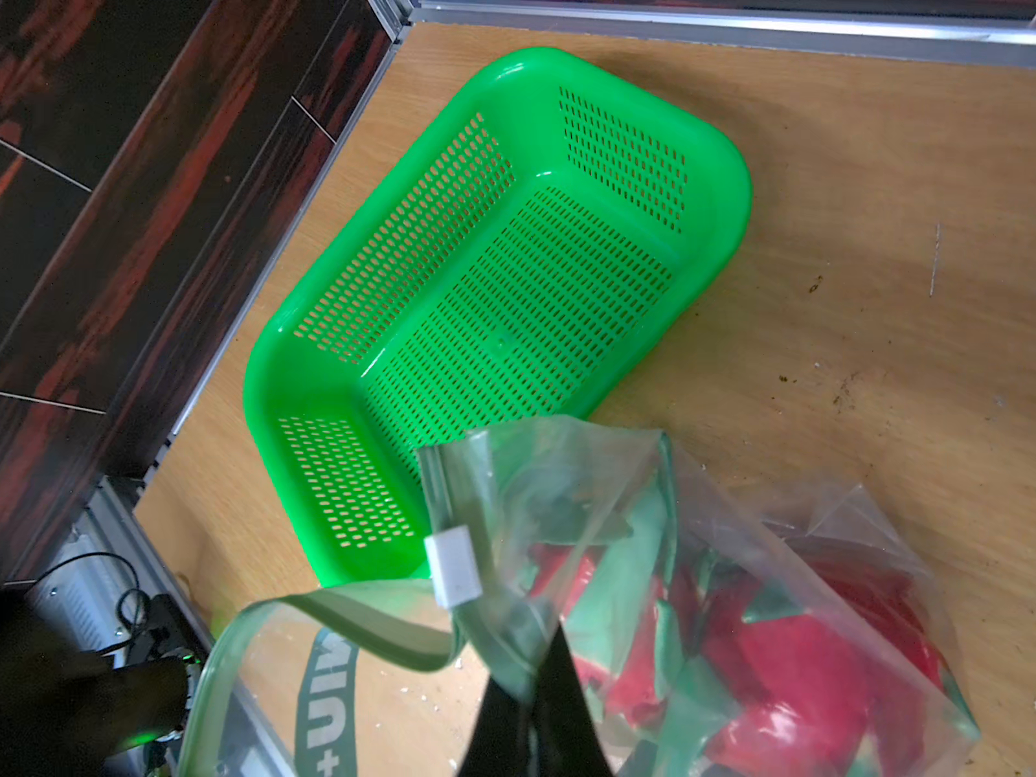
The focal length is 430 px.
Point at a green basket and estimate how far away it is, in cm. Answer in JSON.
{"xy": [551, 225], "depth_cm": 40.8}
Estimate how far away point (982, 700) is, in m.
0.23
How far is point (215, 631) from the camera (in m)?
0.45
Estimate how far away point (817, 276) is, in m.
0.31
